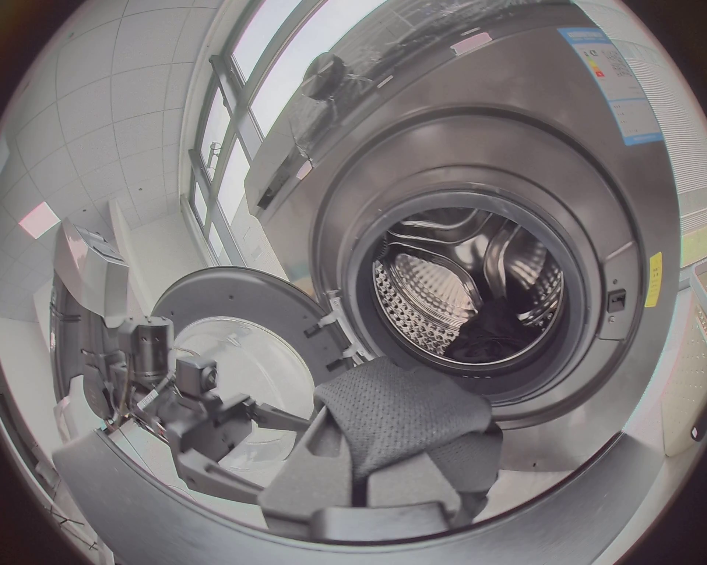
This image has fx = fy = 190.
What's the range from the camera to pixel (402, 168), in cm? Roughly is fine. Maybe 17 centimeters.
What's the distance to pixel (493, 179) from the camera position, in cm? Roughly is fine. Close to 13 centimeters.
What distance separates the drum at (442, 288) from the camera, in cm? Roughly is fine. The depth is 50 centimeters.
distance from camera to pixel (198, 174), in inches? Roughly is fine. 78 inches or so.
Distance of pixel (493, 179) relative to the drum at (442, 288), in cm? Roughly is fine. approx 41 centimeters
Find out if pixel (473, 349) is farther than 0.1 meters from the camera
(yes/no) yes
